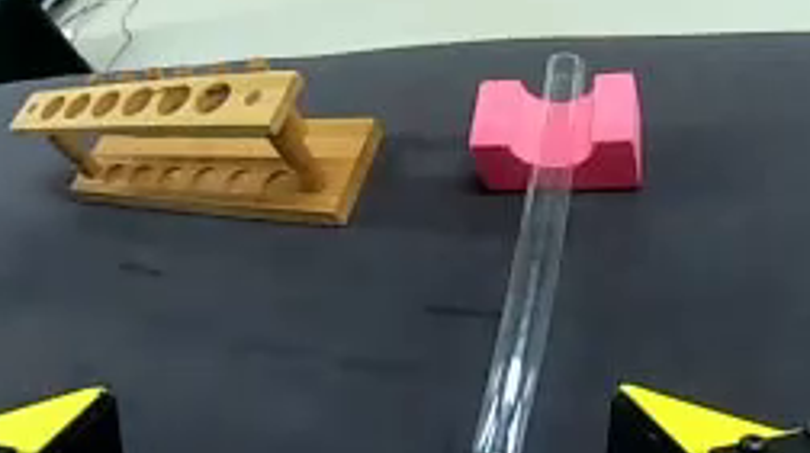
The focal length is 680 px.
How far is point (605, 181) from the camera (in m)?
0.316
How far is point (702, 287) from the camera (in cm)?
26.8
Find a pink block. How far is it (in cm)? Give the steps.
Location: (605, 152)
Endpoints: (470, 135), (640, 131)
Size in pixels = √((640 - 470)² + (135 - 131)²) = 170 px
Physical size ≈ 8.1 cm
Distance = focal length · physical size / size in pixels = 680 · 8.1 / 170 = 32.4 cm
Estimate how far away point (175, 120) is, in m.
0.343
